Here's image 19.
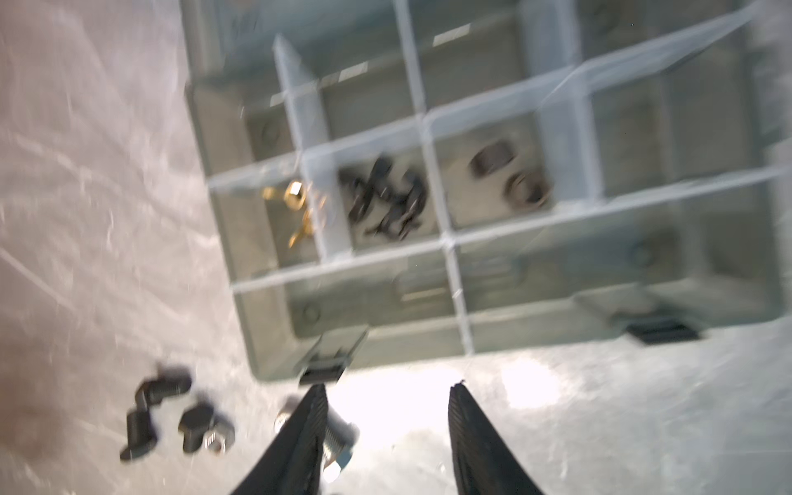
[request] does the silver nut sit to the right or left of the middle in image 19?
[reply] Left
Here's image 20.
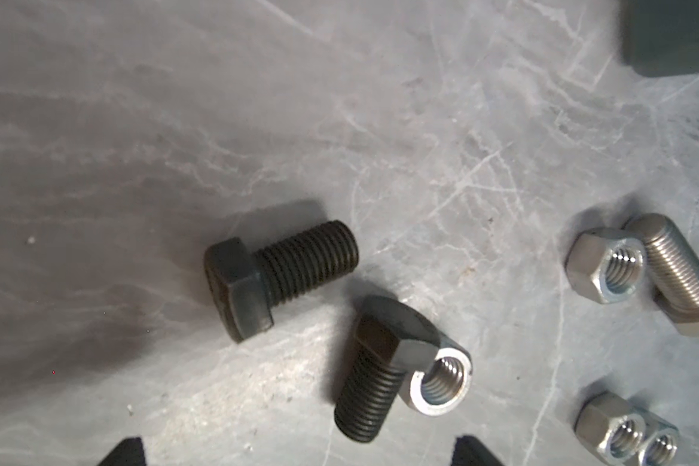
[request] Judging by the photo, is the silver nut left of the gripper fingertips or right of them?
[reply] Right
